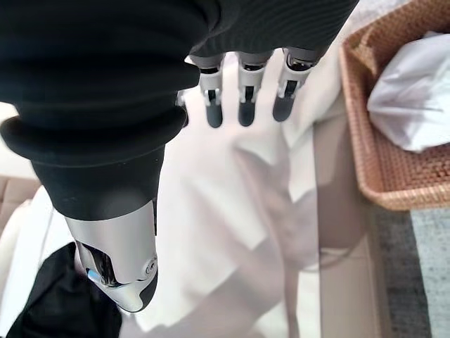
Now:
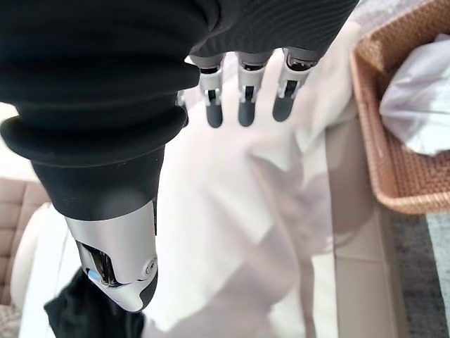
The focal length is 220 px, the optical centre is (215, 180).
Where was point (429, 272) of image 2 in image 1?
[413, 270]
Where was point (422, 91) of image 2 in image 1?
[410, 87]
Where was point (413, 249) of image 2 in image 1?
[397, 247]
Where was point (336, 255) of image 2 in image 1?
[321, 252]
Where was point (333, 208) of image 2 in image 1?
[319, 204]
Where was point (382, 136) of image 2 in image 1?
[369, 132]
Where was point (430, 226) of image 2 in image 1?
[415, 223]
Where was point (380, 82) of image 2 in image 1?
[368, 79]
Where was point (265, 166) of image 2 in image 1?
[251, 160]
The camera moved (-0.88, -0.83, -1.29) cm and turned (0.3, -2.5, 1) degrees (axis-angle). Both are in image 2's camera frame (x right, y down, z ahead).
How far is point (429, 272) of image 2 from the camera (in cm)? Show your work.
Match in image 1: (413, 270)
Lens distortion: small
With the camera's turn undone = (413, 270) rotated by (-0.3, 2.5, -1) degrees = (433, 271)
Parallax in x = 433 - 429 = 4 px, too small to triangulate
Depth by eye ≈ 41.5 cm
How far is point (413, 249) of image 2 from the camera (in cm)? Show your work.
Match in image 1: (397, 247)
Lens distortion: small
With the camera's turn undone = (397, 247) rotated by (-0.3, 2.5, -1) degrees = (415, 247)
Parallax in x = 415 - 413 = 2 px, too small to triangulate
Depth by eye ≈ 43.7 cm
